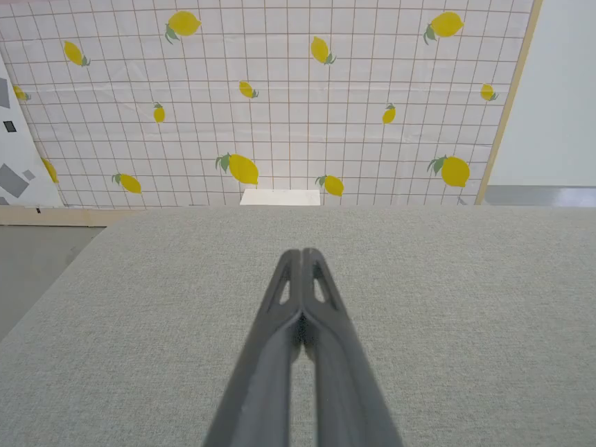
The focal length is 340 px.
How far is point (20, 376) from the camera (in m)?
0.26
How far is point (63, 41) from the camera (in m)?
0.79
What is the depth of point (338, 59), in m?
0.79
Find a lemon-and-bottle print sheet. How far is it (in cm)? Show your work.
Location: (199, 98)
Edges: (21, 103), (506, 103)
Span in the image = 506 − 21 = 485 px
Real span ≈ 124.8 cm
Depth = focal length × real span ÷ span in the image = 340 × 124.8 ÷ 485 = 87.5 cm
